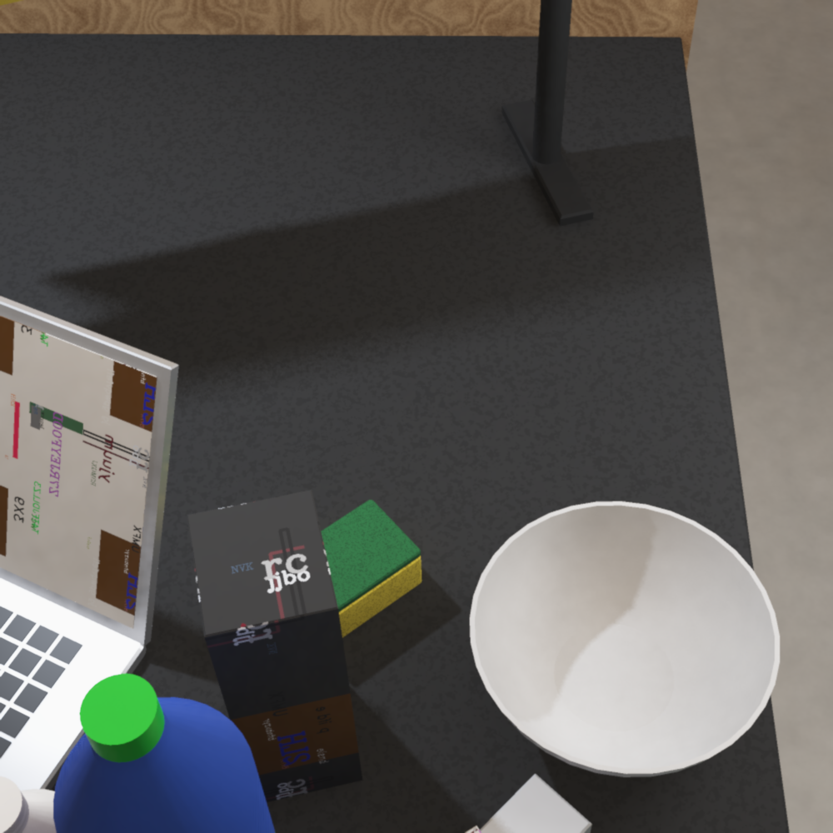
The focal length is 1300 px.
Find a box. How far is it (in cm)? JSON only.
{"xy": [277, 640], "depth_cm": 65.5}
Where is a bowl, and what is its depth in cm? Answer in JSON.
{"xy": [624, 638], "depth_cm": 86.1}
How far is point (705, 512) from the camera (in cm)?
92.7
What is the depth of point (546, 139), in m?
1.126
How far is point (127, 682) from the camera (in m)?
0.510
